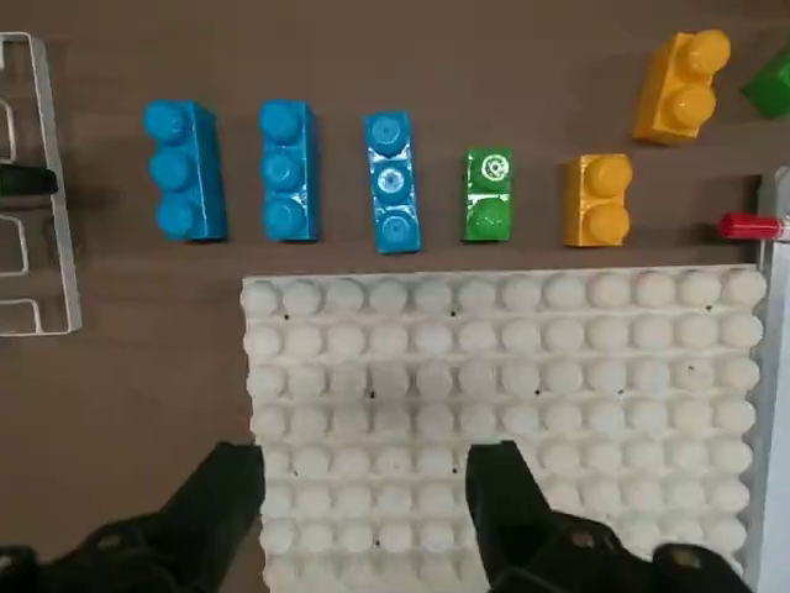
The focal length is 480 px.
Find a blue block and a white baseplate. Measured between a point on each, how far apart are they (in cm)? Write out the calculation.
Blue block: pixel (185, 167), depth ≈ 31.8 cm
White baseplate: pixel (619, 376), depth ≈ 34.5 cm
Gap in the image plane ≈ 33.5 cm
Depth gap = 34.5 - 31.8 = 2.7 cm
Distance = sqrt(gap in the image plane^2 + depth gap^2) = sqrt(33.5^2 + 2.7^2) = 33.6 cm
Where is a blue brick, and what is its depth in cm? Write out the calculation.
Position in the image: (286, 122)
Edge pixels: (287, 101), (291, 239)
Apparent size = sqrt((291 - 287)^2 + (239 - 101)^2) = 138 px
Physical size ≈ 9.0 cm
Distance from the camera = focal length * physical size / apparent size = 480 * 9.0 / 138 = 31.3 cm
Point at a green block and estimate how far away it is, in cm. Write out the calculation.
Position in the image: (489, 166)
Edge pixels: (486, 240), (488, 150)
Apparent size = sqrt((488 - 486)^2 + (240 - 150)^2) = 90 px
Physical size ≈ 5.9 cm
Distance from the camera = focal length * physical size / apparent size = 480 * 5.9 / 90 = 31.5 cm
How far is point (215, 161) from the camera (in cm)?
35.8
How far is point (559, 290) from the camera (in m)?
0.34
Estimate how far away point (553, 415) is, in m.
0.35
